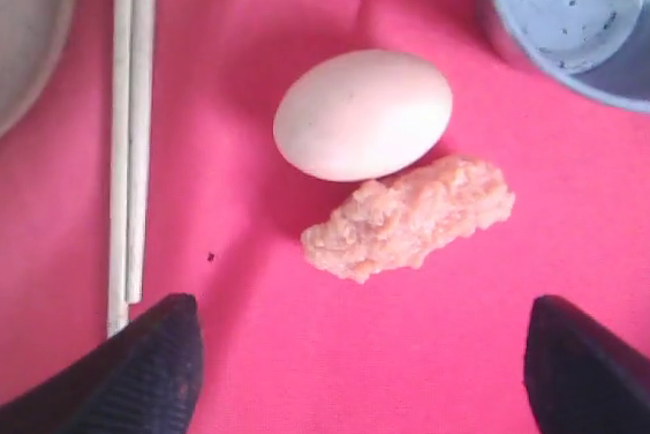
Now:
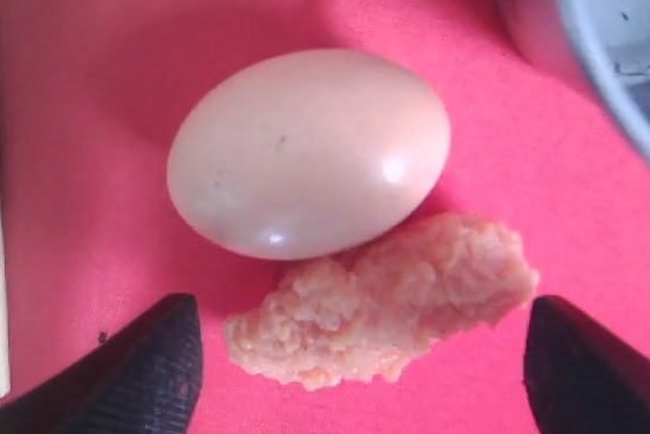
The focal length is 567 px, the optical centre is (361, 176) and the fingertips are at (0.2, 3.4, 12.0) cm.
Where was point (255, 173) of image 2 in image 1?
[333, 118]
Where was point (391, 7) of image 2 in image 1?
[414, 27]
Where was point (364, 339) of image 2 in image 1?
[399, 231]
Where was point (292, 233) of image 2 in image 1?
[353, 162]
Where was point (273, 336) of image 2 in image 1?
[338, 234]
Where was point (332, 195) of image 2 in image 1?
[380, 132]
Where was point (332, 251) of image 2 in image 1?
[378, 174]
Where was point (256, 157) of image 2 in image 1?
[334, 108]
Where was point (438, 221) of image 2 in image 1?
[445, 158]
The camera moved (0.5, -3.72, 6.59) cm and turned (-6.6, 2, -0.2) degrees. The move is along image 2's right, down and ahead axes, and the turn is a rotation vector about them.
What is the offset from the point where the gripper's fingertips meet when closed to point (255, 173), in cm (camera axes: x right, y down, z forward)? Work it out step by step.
Same point in image 1: (333, 118)
Lens distortion: small
With the camera's turn undone = (333, 118) rotated by (6.6, -2, 0.2) degrees = (313, 51)
Shift in y = 51 - 173 = -122 px
Pixels from centre = 51 - 176 = -125 px
Depth = (focal length * move down - pixels from centre * move ahead) / shift = (567 * (-3.72) - (-125) * 6.59) / (-122) = (-2109.24 - (-823.75)) / (-122) = -1285.49 / (-122) = 10.5 cm
Right of the camera = (x - centre x) * depth / focal length = (255 - 361) * 10.5 / 567 = -2.0 cm
Down from the camera = (y - centre y) * depth / focal length = (173 - 176) * 10.5 / 567 = -0.1 cm
Offset = (right, down, depth) - fingertips = (-2.0, -0.1, 10.5) - (0.2, 3.4, 12.0) = (-2.2, -3.5, -1.5) cm
Between the fingers? no
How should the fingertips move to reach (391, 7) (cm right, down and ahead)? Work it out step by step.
Same point in image 1: (414, 27)
Lens distortion: small
With the camera's turn undone = (414, 27) rotated by (6.6, -2, 0.2) degrees = (396, -45)
Shift in y = -45 - 7 = -52 px
Pixels from centre = -45 - 176 = -221 px
Depth = (focal length * move down - pixels from centre * move ahead) / shift = (567 * (-3.72) - (-221) * 6.59) / (-52) = (-2109.24 - (-1456.39)) / (-52) = -652.85 / (-52) = 12.6 cm
Right of the camera = (x - centre x) * depth / focal length = (391 - 361) * 12.6 / 567 = 0.7 cm
Down from the camera = (y - centre y) * depth / focal length = (7 - 176) * 12.6 / 567 = -3.8 cm
Offset = (right, down, depth) - fingertips = (0.7, -3.8, 12.6) - (0.2, 3.4, 12.0) = (0.5, -7.2, 0.6) cm
Between the fingers? no
